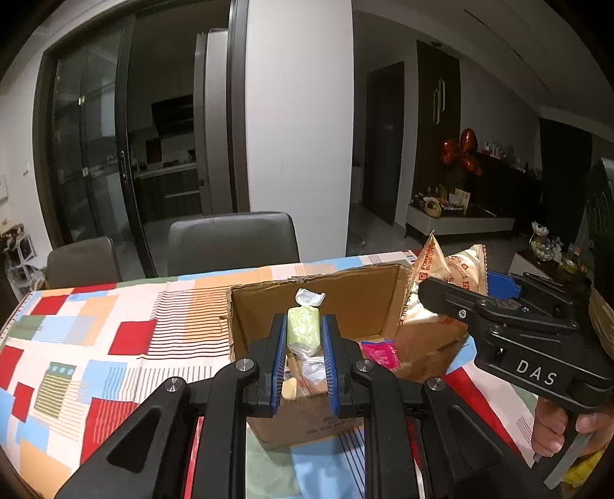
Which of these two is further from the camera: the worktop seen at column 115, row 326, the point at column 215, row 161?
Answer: point at column 215, row 161
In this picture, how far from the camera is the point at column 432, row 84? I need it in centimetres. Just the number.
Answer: 165
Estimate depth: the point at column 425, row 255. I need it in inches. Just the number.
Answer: 5
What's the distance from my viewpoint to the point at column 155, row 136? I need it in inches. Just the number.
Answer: 103
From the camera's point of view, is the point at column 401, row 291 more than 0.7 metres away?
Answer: No.
